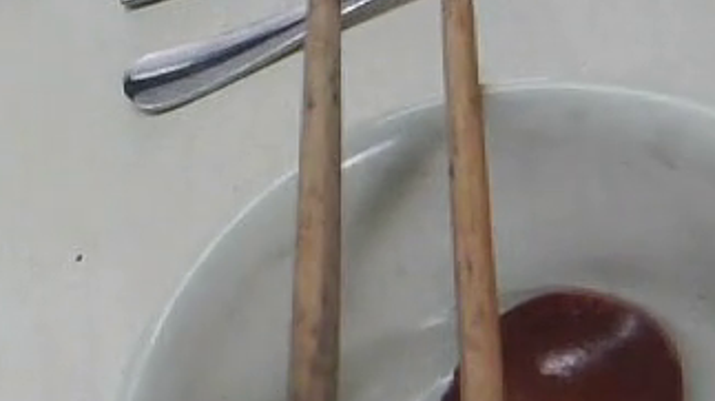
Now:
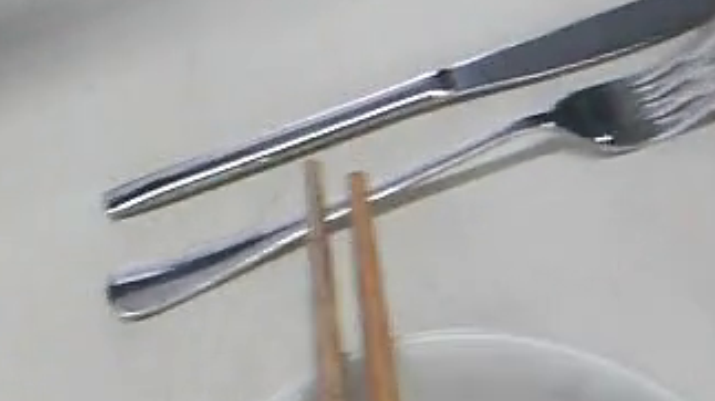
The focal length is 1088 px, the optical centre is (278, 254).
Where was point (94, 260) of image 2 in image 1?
[109, 52]
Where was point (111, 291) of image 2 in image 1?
[129, 85]
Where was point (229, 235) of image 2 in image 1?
[257, 22]
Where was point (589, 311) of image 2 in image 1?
[669, 88]
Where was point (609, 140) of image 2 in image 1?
out of view
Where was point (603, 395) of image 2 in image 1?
[698, 146]
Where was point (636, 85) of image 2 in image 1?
out of view
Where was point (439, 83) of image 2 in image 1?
out of view
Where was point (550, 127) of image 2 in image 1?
out of view
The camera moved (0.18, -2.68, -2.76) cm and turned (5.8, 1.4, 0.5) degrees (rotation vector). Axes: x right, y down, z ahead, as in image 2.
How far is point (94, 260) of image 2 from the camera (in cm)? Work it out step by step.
In image 1: (109, 52)
Lens distortion: small
With the camera's turn undone = (109, 52) rotated by (-5.8, -1.4, -0.5) degrees = (83, 165)
Shift in y = 165 - 260 = -95 px
Pixels from centre = 165 - 254 = -89 px
Depth = (focal length * move down - pixels from centre * move ahead) / shift = (1088 * (-2.68) - (-89) * (-2.76)) / (-95) = (-2915.84 - 245.64) / (-95) = -3161.48 / (-95) = 33.3 cm
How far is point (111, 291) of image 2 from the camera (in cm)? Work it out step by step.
In image 1: (129, 85)
Lens distortion: small
With the camera's turn undone = (129, 85) rotated by (-5.8, -1.4, -0.5) degrees = (103, 197)
Shift in y = 197 - 291 = -94 px
Pixels from centre = 197 - 254 = -57 px
Depth = (focal length * move down - pixels from centre * move ahead) / shift = (1088 * (-2.68) - (-57) * (-2.76)) / (-94) = (-2915.84 - 157.32) / (-94) = -3073.16 / (-94) = 32.7 cm
